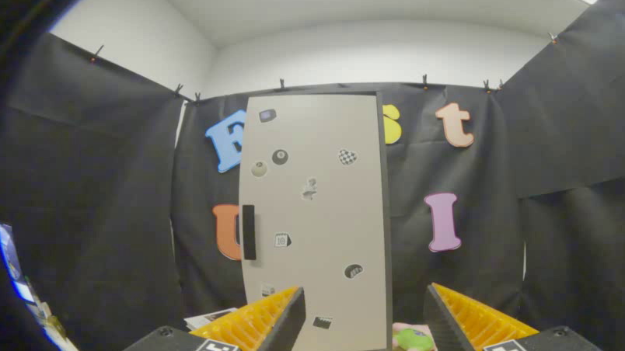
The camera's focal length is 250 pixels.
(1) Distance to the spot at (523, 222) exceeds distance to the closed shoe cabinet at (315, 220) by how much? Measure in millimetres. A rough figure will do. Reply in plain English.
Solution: 267 millimetres, approximately.
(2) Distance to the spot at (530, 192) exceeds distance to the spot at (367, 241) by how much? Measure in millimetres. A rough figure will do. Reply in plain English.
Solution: 256 millimetres, approximately.
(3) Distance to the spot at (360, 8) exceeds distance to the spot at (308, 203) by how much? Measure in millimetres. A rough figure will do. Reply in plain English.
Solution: 1295 millimetres, approximately.
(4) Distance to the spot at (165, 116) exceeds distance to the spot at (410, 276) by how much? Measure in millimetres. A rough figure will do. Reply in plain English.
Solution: 282 millimetres, approximately.
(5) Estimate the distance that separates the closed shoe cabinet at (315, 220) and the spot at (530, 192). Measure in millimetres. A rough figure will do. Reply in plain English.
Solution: Around 1024 millimetres.
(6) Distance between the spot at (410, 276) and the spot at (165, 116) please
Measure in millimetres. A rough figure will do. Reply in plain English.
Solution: The distance is about 1650 millimetres.
